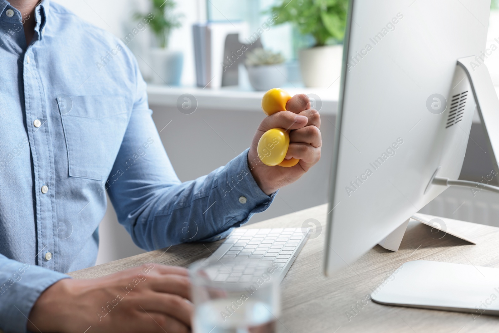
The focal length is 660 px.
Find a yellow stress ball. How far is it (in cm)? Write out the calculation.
Location: (275, 135)
Endpoints: (275, 88), (276, 164)
Size in the image = sqrt((276 - 275)**2 + (164 - 88)**2) = 76 px
Physical size ~ 11.8 cm
Depth = focal length * physical size / size in the image = 660 * 11.8 / 76 = 102.5 cm
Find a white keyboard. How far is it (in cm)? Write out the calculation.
Location: (262, 248)
Endpoints: (210, 255), (305, 240)
Size in the image = sqrt((305 - 210)**2 + (255 - 240)**2) = 96 px
Physical size ~ 16.3 cm
Depth = focal length * physical size / size in the image = 660 * 16.3 / 96 = 112.1 cm
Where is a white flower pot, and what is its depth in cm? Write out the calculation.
Location: (321, 65)
Endpoints: (302, 79), (342, 48)
Size in the image = sqrt((342 - 302)**2 + (79 - 48)**2) = 51 px
Physical size ~ 15.4 cm
Depth = focal length * physical size / size in the image = 660 * 15.4 / 51 = 199.3 cm
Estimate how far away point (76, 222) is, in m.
1.25
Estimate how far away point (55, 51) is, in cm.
127.4
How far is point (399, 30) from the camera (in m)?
0.86
